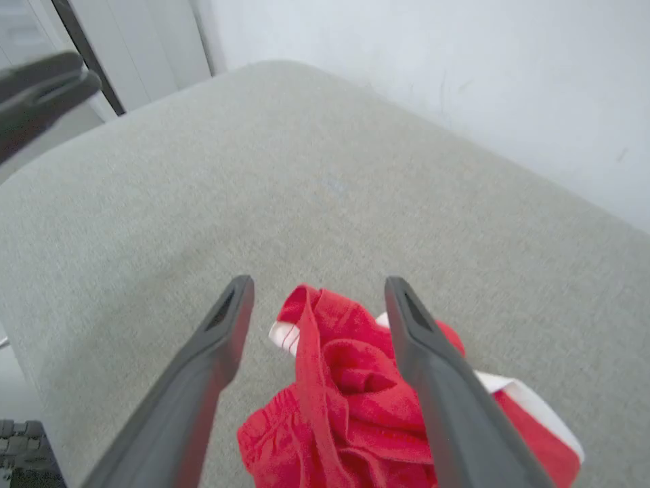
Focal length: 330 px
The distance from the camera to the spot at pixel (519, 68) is 43.1 centimetres.
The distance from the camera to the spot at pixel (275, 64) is 50.4 centimetres.
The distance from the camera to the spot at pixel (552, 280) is 25.8 centimetres.
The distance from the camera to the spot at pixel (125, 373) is 22.9 centimetres.
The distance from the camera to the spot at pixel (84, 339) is 24.4 centimetres.
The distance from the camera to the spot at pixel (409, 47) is 52.3 centimetres.
